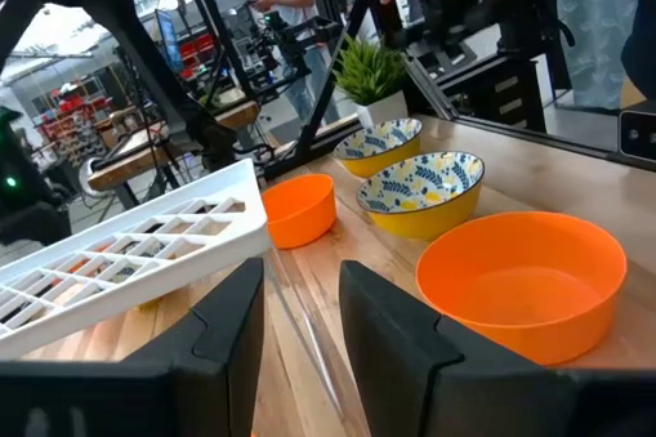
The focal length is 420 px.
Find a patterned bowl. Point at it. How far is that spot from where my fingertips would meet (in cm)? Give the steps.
Where the fingertips would meet: at (310, 282), depth: about 11.0 cm
Patterned bowl: at (373, 157), depth: about 53.4 cm
Ahead = object depth - fingertip depth = 53.4 - 11.0 = 42.4 cm
Right of the fingertips: about 12.0 cm
Down from the fingertips: about -8.4 cm
Total distance = sqrt(ahead^2 + right^2 + down^2) = sqrt(42.4^2 + 12.0^2 + (-8.4)^2) = 44.9 cm
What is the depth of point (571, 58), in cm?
224.4
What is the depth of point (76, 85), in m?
3.381
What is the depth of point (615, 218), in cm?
33.4
